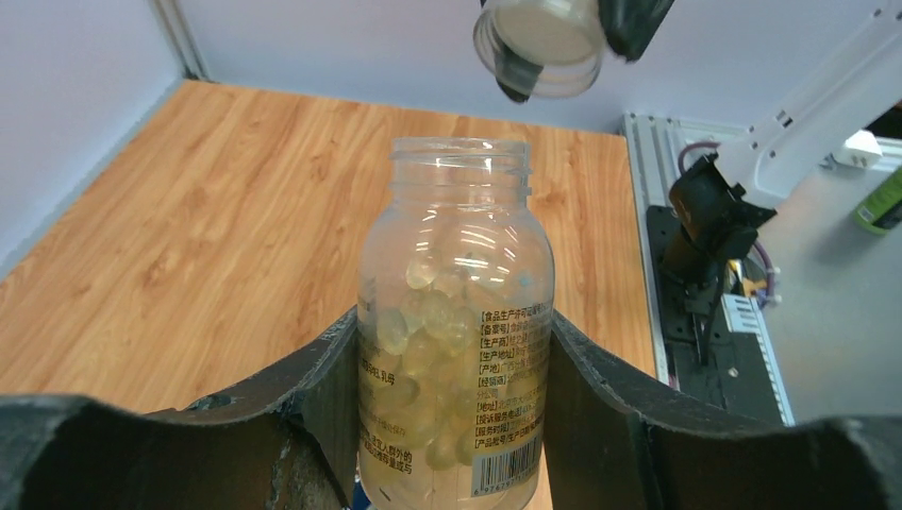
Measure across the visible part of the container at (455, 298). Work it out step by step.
Physical size ≈ 4.5 cm
Edges: (358, 324), (550, 324)
Size in pixels = 550 - 358 = 192 px
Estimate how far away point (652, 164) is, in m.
0.671
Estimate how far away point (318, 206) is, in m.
0.584
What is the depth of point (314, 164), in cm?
63.2
